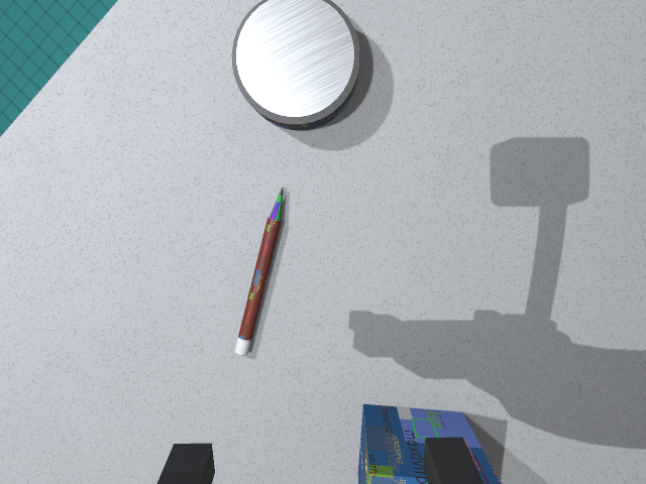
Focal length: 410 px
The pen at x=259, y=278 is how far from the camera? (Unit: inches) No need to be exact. 12 in.
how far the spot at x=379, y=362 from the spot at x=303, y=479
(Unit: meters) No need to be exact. That's roughly 0.12 m.
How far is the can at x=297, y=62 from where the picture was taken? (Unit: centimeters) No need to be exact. 27 cm.
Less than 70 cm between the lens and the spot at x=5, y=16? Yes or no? no
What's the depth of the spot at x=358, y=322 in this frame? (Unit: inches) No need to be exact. Depth: 13 in.
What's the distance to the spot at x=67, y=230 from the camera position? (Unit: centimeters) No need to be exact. About 32 cm from the camera.
